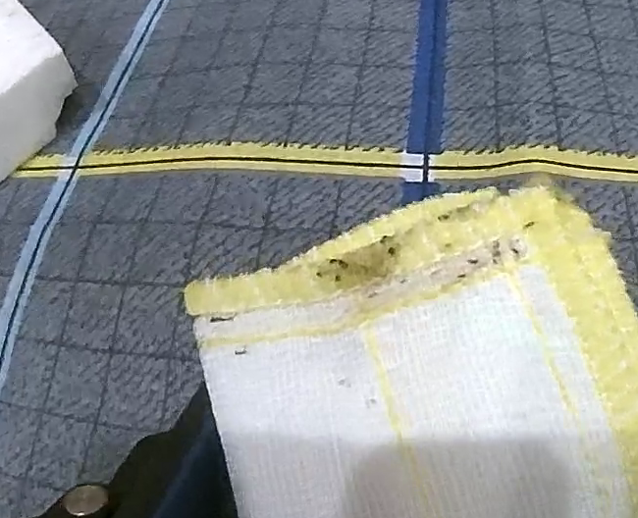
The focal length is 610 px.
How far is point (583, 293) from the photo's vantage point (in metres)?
0.087

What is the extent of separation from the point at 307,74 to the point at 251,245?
5.9 cm

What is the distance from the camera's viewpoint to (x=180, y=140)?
6.55 inches

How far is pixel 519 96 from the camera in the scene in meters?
0.154

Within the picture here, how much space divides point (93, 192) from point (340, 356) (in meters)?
0.102

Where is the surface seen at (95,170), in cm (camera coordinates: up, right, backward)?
(2.4, -6.6, -16.8)

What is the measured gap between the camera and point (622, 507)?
80mm

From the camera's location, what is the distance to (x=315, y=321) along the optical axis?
3.79 inches

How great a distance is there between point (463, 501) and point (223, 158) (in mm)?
109

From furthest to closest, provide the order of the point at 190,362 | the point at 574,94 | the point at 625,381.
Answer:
1. the point at 574,94
2. the point at 190,362
3. the point at 625,381

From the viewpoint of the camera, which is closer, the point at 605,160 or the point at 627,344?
the point at 627,344

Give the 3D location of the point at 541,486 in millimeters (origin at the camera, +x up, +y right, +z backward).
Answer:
(-35, 32, -82)

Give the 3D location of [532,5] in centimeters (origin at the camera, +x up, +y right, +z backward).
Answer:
(8.2, 6.6, -17.4)

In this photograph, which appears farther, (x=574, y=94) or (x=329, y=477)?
(x=574, y=94)

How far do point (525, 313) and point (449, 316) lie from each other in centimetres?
1.2

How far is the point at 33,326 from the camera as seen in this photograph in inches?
5.64

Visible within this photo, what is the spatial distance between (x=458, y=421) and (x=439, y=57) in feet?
0.383

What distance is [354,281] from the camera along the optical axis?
0.316ft

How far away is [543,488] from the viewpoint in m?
0.082

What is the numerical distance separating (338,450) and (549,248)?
45mm

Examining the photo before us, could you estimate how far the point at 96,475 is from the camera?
0.120 metres

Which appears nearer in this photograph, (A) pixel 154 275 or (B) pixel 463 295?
(B) pixel 463 295

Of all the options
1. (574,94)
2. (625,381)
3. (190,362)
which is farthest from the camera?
(574,94)
